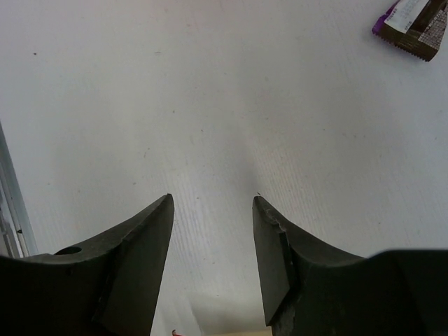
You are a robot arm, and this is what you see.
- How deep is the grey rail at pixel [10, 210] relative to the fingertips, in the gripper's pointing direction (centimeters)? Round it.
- It's 8 centimeters.
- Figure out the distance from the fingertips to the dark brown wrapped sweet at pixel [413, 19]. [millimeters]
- 252 millimeters, roughly.
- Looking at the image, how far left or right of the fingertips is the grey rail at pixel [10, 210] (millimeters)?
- Estimate: 246 millimeters left.
